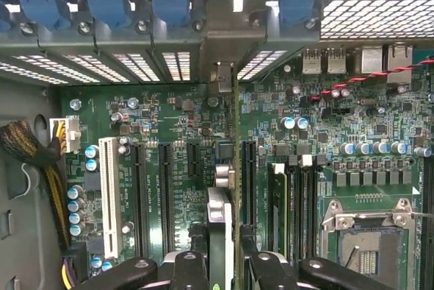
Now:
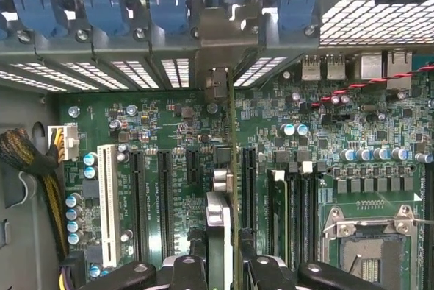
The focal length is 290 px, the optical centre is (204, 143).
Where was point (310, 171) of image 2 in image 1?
[310, 164]
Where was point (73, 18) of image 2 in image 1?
[76, 10]
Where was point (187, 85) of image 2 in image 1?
[188, 78]
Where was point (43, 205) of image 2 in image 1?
[45, 197]
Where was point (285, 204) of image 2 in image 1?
[284, 197]
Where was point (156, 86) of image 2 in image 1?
[157, 79]
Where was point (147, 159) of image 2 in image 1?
[148, 152]
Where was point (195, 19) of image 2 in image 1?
[197, 12]
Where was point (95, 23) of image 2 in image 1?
[98, 16]
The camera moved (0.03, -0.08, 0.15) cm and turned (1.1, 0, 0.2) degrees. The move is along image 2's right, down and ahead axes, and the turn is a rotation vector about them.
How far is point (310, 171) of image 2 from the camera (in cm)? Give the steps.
In image 1: (310, 164)
Lens distortion: small
Corrected for the turn = (310, 164) rotated by (-1.1, 0, -0.2) degrees = (310, 169)
Disparity in y = 169 - 171 = -2 px, too small to triangulate
Depth ~ 20.0 cm
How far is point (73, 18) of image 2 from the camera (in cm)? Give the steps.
In image 1: (76, 10)
Lens distortion: small
Corrected for the turn = (76, 10) rotated by (-1.1, 0, -0.2) degrees = (77, 17)
Disparity in x = 77 - 73 = 4 px, too small to triangulate
Depth ~ 9.8 cm
